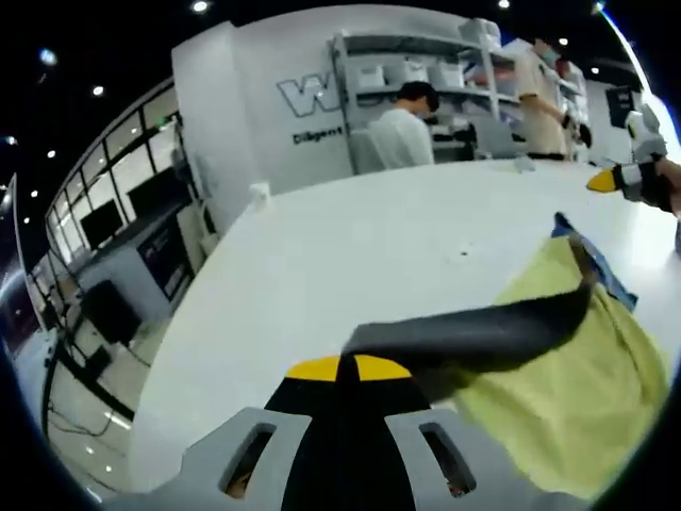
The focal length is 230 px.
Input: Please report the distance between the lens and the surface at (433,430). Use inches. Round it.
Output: It's about 2 inches away.
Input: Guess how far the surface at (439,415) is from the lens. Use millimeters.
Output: Estimated at 59 millimeters.
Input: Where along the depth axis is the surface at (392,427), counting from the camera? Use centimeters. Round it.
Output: That's 6 centimeters.
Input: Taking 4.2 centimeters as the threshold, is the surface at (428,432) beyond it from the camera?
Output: Yep.
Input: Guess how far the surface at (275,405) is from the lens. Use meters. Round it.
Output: I'd say 0.07 meters.
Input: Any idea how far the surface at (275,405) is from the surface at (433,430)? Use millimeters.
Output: Roughly 57 millimeters in a straight line.
